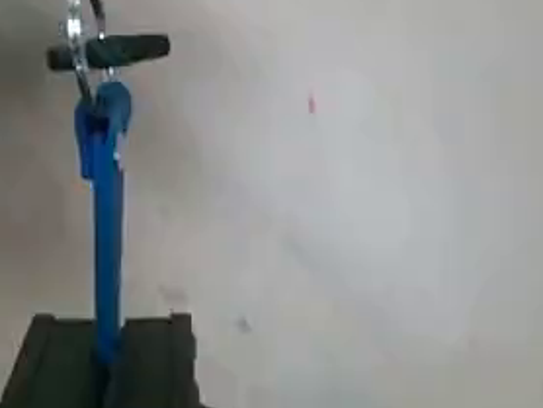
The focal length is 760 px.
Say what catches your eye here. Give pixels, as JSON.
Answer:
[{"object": "key", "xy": [106, 248]}]

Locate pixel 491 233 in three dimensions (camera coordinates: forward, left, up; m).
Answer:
(0.349, -0.094, -0.012)

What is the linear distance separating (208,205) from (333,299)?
2.73 inches

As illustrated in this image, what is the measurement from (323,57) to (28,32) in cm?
12.7

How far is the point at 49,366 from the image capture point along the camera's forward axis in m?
0.125

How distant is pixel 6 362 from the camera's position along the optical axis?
335mm

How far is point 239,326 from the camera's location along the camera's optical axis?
345mm

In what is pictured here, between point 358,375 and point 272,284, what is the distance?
5.7cm

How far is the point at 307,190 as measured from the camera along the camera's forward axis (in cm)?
33.6

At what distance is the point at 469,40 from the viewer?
0.331 m

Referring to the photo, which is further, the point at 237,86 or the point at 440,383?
the point at 440,383

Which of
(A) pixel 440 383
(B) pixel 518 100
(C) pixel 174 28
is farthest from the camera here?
(A) pixel 440 383

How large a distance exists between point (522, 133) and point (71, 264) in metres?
0.204

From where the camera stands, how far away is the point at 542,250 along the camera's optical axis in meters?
0.353

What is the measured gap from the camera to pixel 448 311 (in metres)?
0.354

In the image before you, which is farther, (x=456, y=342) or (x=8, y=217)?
(x=456, y=342)

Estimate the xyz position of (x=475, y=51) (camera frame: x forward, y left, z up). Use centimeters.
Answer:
(33.2, -8.6, 6.5)

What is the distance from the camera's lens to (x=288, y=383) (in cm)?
35.3
